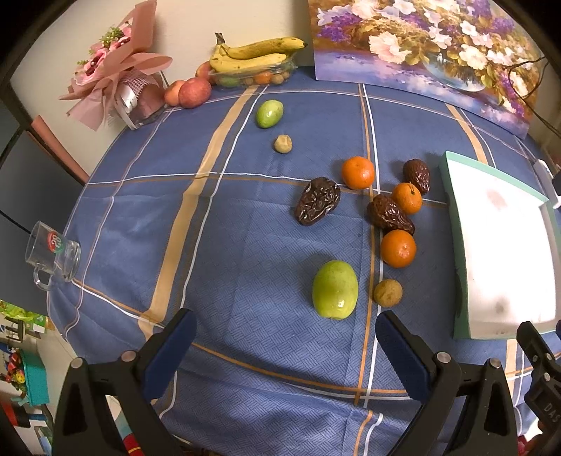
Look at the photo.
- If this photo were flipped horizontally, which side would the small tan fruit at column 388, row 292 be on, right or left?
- Left.
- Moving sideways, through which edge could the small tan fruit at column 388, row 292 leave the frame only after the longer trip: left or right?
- Left.
